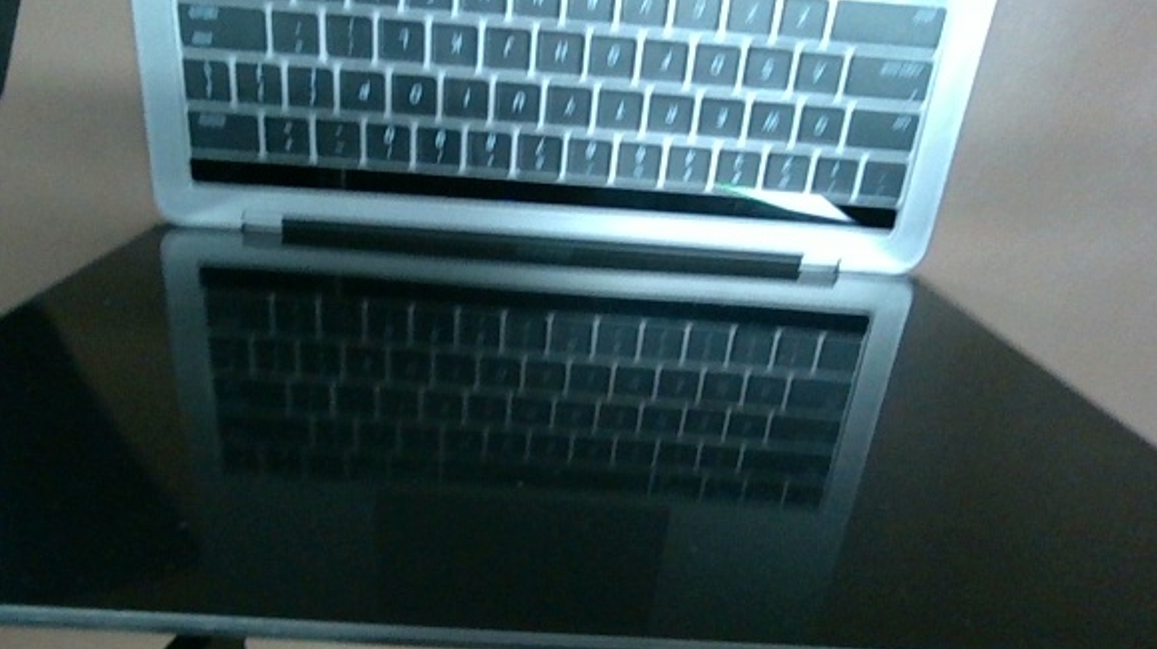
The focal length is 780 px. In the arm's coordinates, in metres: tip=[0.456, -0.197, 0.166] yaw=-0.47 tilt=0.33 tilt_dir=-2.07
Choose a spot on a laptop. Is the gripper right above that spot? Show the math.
Laptop: pixel (676, 44)
Spot straight below the gripper: (503, 309)
Gap right in the picture ≈ 0.065 m
Gap up in the picture ≈ 0.101 m
Picture right, in the arm's axes = (cos(yaw), sin(yaw)) = (cos(-0.47), sin(-0.47)) = (0.892, -0.453)
Picture up, in the arm's axes = (-sin(yaw), cos(yaw)) = (0.453, 0.892)
Move = gap right × picture right + gap up × picture up = 0.065 × (0.892, -0.453) + 0.101 × (0.453, 0.892) = (0.104, 0.061) m
New position = tip + move = (0.456, -0.197) + (0.104, 0.061) = (0.560, -0.136) m
Length of the move = √(0.104² + 0.061²) = 0.121 m
Lined up (within 0.02 m)? 0.121 ≥ 0.02, so no
